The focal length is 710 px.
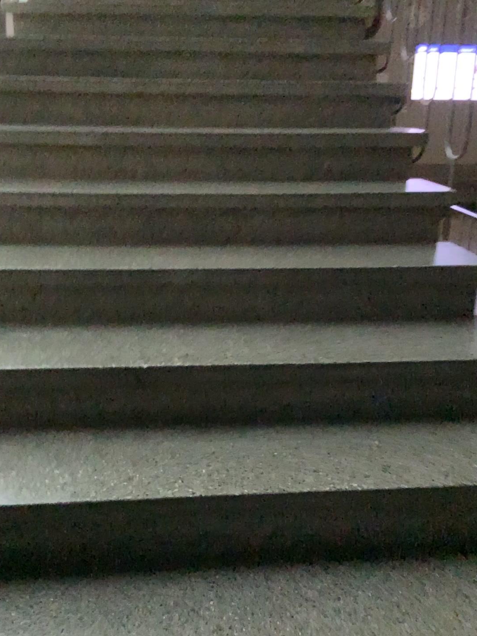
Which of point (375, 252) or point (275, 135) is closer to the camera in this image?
point (375, 252)

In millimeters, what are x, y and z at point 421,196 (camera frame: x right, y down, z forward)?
(575, -383, 2255)

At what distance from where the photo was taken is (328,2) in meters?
3.36

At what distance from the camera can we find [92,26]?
10.5 feet

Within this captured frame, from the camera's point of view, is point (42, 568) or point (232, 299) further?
point (232, 299)

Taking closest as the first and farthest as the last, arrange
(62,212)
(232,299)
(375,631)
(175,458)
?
(375,631)
(175,458)
(232,299)
(62,212)

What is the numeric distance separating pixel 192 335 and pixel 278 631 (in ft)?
2.60

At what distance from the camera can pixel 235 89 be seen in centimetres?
281

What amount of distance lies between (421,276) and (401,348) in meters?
0.30

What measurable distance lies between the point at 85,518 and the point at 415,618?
651mm

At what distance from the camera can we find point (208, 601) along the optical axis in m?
1.32

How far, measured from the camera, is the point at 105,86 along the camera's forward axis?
2778mm

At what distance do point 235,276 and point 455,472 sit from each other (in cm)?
76

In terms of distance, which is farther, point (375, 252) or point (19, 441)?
point (375, 252)

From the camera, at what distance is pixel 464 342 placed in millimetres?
1825

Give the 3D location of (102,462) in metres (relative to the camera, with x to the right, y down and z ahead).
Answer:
(-0.29, 0.31, 1.51)

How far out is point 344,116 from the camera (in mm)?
2671

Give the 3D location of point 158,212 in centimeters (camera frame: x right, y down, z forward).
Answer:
(-24, -32, 215)

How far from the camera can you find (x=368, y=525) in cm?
150

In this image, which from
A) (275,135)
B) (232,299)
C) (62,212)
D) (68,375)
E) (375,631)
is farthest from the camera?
(275,135)

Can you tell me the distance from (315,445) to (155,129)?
4.52 feet

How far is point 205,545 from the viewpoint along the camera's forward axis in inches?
57.2

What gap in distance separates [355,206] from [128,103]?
1.02 m
